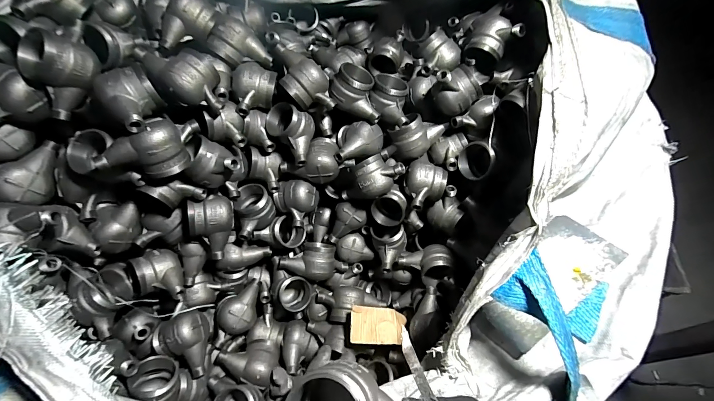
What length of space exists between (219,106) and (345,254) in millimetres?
431

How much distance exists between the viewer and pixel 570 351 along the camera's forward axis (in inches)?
16.06

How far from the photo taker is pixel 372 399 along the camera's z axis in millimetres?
300

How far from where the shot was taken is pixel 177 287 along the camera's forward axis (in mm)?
629

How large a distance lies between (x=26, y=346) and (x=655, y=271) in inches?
32.22

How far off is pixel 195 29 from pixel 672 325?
5.140 ft

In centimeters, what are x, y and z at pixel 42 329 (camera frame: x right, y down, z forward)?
(-31.7, 13.1, 32.7)

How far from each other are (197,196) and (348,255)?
36.6cm

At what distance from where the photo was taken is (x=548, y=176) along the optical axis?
1.588 feet

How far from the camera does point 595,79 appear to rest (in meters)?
0.519

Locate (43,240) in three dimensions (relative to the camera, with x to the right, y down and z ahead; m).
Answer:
(-0.506, 0.065, 0.525)

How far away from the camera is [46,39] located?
1.576 ft

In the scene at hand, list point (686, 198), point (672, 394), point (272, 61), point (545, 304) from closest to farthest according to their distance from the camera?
point (545, 304) < point (272, 61) < point (686, 198) < point (672, 394)

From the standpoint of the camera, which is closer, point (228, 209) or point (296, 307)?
point (228, 209)

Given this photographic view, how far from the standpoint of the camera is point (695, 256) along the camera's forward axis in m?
0.991

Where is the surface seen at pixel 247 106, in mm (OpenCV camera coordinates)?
(-217, -186, 641)

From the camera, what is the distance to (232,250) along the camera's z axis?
28.86 inches

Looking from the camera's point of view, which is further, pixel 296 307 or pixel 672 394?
pixel 672 394

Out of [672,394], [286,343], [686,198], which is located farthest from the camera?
[672,394]

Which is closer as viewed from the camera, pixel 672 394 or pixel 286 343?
pixel 286 343

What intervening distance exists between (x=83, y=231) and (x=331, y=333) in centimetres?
52.3

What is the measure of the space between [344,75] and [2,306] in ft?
1.974

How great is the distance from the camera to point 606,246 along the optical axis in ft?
1.791
